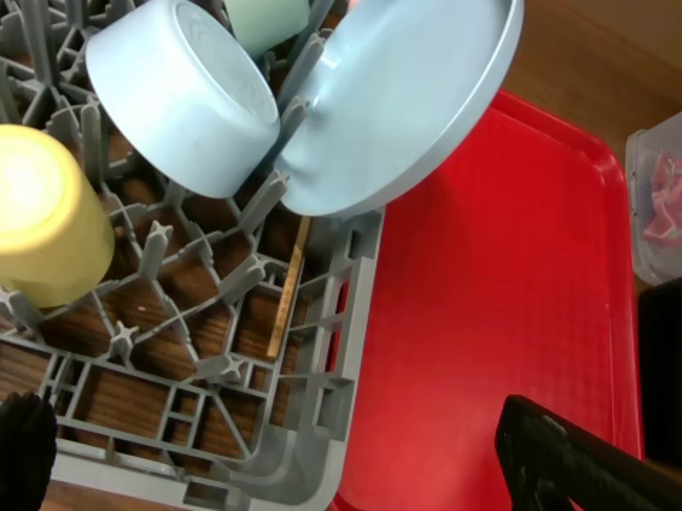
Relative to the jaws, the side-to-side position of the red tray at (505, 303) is two hundred one millimetres to the right.
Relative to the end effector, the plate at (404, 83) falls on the right.
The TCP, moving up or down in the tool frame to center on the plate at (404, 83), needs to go forty-six millimetres up.
